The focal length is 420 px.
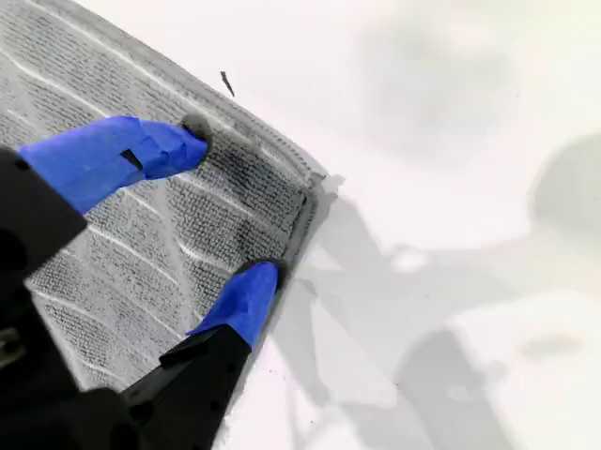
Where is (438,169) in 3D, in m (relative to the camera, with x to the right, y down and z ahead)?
(0.039, -0.016, 0.122)

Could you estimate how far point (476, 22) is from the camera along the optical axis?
10.7 cm

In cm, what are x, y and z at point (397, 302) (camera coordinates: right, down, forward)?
(3.1, 2.6, 14.2)

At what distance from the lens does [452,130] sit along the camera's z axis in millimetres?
118

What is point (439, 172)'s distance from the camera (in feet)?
0.402

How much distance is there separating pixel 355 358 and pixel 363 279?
0.108 feet

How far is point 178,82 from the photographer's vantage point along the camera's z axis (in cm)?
14.5

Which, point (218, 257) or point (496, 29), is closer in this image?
point (496, 29)

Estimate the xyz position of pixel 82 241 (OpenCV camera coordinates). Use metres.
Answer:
(-0.093, 0.007, 0.178)

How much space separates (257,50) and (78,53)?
0.069 metres

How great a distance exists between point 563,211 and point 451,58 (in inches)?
1.97

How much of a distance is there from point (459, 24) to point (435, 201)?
0.155ft

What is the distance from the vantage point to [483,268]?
126 millimetres

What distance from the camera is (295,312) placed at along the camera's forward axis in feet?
0.518

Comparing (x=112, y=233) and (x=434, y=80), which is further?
(x=112, y=233)

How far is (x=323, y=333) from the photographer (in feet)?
0.514

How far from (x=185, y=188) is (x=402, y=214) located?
79 mm

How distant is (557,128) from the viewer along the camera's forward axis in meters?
0.107

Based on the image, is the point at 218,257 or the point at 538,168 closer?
the point at 538,168

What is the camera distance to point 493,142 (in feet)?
0.374
